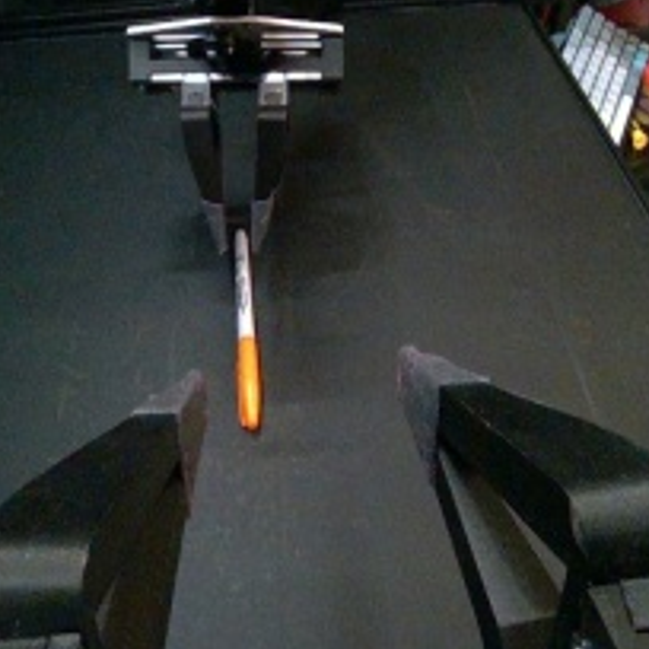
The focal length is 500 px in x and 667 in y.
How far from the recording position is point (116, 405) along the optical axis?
35.1cm

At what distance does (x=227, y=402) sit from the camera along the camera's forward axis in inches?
13.95

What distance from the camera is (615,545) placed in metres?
0.065

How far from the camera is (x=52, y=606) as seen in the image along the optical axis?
57 mm
